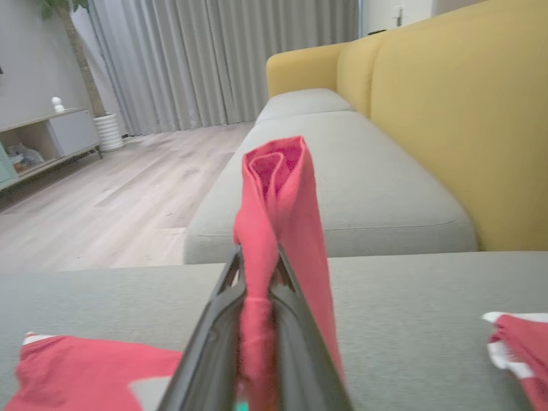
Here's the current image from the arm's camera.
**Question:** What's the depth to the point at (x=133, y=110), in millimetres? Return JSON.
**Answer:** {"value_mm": 3563}

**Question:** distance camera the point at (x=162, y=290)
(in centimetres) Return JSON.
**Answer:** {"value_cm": 33.8}

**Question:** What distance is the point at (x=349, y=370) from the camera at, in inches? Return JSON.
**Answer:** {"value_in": 8.7}

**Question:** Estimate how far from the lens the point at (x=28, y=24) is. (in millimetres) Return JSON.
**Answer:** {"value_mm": 2390}

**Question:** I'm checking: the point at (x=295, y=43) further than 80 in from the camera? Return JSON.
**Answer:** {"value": true}

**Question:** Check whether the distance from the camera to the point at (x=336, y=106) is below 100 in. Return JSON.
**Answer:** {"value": true}

